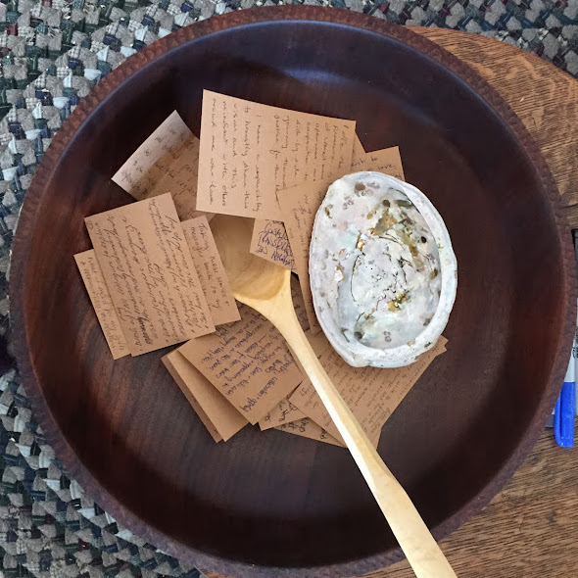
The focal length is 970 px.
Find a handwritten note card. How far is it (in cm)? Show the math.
Location: (150, 274)
Edge pixels: (126, 206), (173, 343)
Size in the image = √((173 − 126)² + (343 − 206)²) = 145 px
Physical size ≈ 8.8 cm
Depth = focal length × physical size / size in the image = 970 × 8.8 / 145 = 58.9 cm
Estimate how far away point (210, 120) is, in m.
0.581
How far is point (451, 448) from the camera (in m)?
0.619
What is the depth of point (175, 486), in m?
0.597
